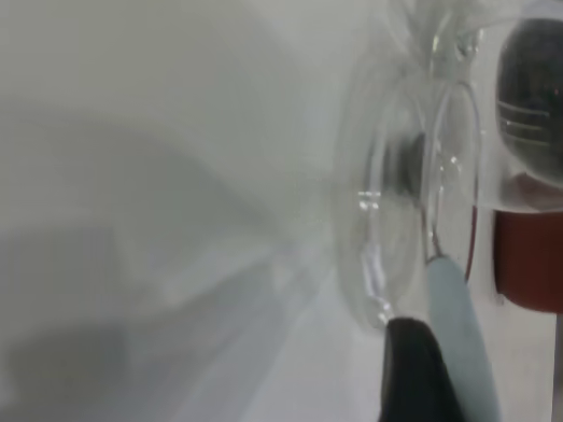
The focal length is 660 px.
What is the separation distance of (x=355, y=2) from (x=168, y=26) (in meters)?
0.09

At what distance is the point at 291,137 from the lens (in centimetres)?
15.5

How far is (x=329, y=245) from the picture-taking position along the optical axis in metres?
0.18

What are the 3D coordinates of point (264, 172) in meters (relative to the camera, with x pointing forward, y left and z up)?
(0.144, 0.004, 0.008)

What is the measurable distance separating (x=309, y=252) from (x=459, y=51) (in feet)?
0.40

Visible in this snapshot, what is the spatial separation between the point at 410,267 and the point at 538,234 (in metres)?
0.18

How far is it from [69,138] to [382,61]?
0.14 m

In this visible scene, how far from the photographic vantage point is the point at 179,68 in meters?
0.12

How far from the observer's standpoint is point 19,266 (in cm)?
8.7

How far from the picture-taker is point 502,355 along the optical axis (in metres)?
0.45

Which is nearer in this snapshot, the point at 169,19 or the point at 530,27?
the point at 169,19

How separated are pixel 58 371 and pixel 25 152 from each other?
0.103 ft

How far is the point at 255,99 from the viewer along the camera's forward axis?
140mm

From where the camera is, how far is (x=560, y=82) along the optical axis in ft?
0.74

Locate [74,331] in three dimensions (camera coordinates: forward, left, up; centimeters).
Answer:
(9.7, 3.0, -1.7)

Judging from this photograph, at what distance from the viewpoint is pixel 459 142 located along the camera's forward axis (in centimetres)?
26.6

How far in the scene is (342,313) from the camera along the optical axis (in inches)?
7.48

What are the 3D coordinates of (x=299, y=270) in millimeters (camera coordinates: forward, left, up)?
(163, -5, -15)

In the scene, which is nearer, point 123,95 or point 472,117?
point 123,95

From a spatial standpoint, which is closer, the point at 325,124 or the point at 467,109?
the point at 325,124

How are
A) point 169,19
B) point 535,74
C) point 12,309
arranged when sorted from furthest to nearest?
point 535,74
point 169,19
point 12,309

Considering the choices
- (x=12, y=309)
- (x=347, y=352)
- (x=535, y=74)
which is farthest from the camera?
(x=535, y=74)
